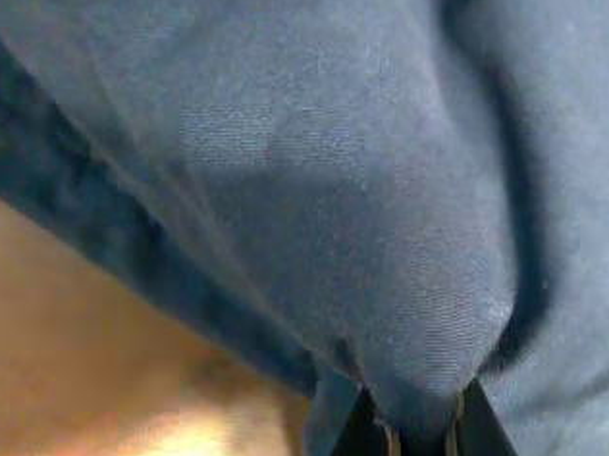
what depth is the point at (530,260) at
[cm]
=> 15.6cm
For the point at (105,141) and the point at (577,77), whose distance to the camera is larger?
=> The point at (577,77)
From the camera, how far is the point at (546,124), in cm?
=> 15.7cm
